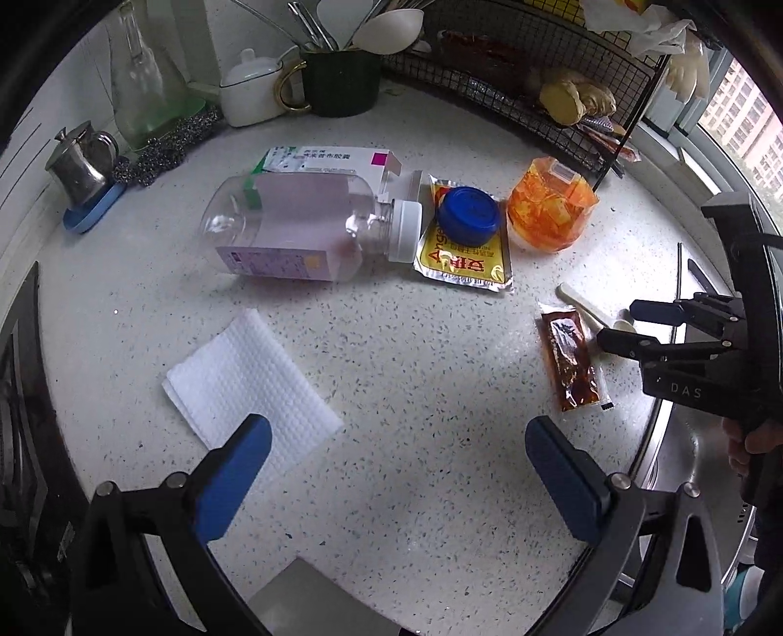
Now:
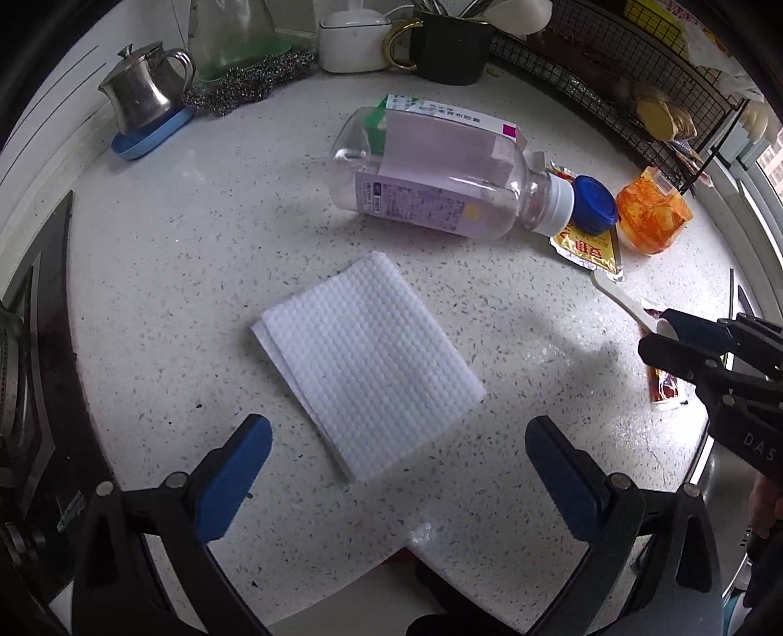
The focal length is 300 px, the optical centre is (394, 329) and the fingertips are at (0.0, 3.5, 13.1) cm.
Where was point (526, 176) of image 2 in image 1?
[375, 210]
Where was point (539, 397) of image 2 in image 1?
[404, 423]
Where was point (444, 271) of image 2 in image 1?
[308, 316]
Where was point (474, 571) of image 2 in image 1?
[365, 583]
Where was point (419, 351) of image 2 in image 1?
[279, 393]
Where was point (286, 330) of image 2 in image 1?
[185, 384]
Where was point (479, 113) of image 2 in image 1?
[351, 148]
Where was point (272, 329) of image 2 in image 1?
[175, 384]
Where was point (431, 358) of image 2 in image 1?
[288, 398]
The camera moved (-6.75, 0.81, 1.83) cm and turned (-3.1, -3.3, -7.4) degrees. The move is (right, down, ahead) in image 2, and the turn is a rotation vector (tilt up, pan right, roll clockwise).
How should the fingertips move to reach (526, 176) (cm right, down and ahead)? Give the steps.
In image 1: (375, 210)
Lens distortion: too large to triangulate
Estimated depth ≈ 13.7 cm
Right of the camera ≈ 7.2 cm
Down from the camera ≈ -8.3 cm
Offset = (right, down, depth) − fingertips = (7.2, -8.3, 13.7) − (0.0, 3.5, 13.1) = (7.2, -11.8, 0.6) cm
Would closing now pinch that exact spot? no
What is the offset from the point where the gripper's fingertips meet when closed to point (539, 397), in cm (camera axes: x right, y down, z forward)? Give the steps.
In image 1: (404, 423)
Lens distortion: too large to triangulate
Estimated depth ≈ 14.1 cm
Right of the camera ≈ 7.5 cm
Down from the camera ≈ 3.5 cm
Offset = (right, down, depth) − fingertips = (7.5, 3.5, 14.1) − (0.0, 3.5, 13.1) = (7.5, 0.0, 1.0) cm
Would closing now pinch that exact spot? no
